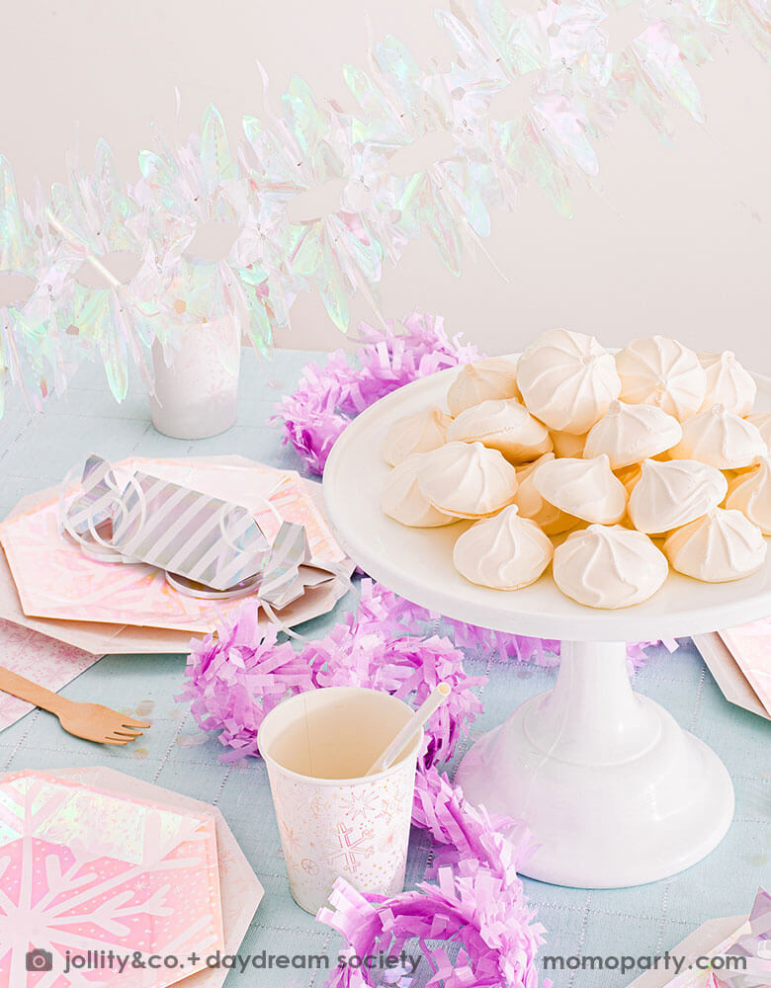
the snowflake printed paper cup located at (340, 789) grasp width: 6.8 cm
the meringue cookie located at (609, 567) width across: 5.1 cm
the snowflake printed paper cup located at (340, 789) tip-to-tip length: 9.7 cm
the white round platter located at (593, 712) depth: 88.9 cm
